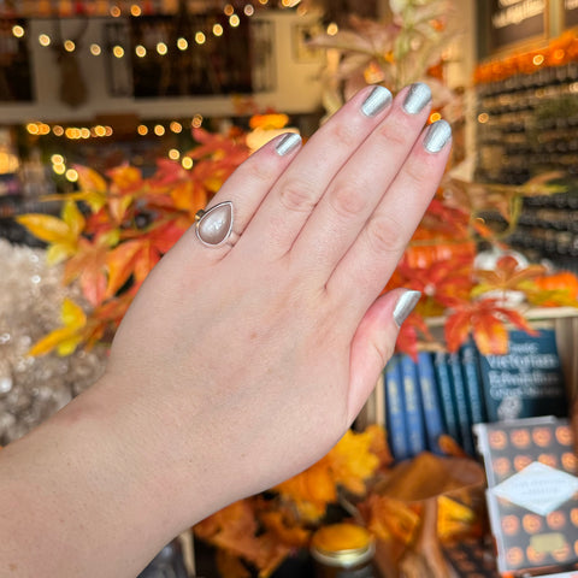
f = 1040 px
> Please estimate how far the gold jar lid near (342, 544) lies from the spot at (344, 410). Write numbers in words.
Seventeen inches
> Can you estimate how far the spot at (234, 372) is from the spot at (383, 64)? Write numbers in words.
Eighteen inches
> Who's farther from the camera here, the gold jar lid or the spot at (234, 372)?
The gold jar lid
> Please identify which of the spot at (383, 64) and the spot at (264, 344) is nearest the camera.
The spot at (264, 344)
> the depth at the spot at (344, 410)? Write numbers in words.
Thirty-four inches
